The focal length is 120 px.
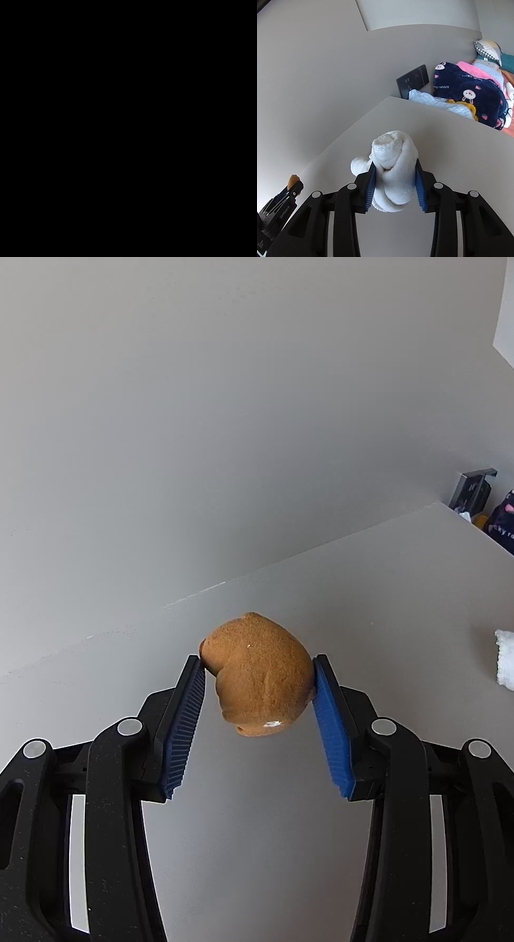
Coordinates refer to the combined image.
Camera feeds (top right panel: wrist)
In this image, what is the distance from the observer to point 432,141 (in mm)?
204

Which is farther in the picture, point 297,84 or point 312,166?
point 312,166

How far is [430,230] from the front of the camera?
0.10 m

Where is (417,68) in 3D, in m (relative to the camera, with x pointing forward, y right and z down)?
(0.406, 0.117, -0.227)

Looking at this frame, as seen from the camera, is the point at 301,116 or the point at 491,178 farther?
the point at 301,116

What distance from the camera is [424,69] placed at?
16.89 inches

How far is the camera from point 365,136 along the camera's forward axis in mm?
276

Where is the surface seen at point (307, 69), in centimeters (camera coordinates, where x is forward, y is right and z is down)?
(19.7, -17.0, -12.7)

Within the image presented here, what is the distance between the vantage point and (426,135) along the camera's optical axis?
219 millimetres

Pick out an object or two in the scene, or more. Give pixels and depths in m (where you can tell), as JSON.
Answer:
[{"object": "navy rabbit blanket", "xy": [468, 89], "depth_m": 0.317}, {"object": "rolled white towel", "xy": [393, 168], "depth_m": 0.095}, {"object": "table", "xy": [474, 158], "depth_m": 0.150}, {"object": "black panel", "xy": [413, 81], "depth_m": 0.412}, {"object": "roll", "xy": [292, 180]}]

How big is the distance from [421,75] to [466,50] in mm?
800

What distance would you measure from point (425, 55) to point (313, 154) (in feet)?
1.72

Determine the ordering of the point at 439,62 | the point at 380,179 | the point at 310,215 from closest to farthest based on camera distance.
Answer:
the point at 310,215 → the point at 380,179 → the point at 439,62

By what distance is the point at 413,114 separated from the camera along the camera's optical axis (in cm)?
27.6

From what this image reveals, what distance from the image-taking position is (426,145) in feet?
0.67

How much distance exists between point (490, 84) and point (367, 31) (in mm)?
419

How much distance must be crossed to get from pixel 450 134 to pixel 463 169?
0.08 metres

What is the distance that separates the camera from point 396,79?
371mm
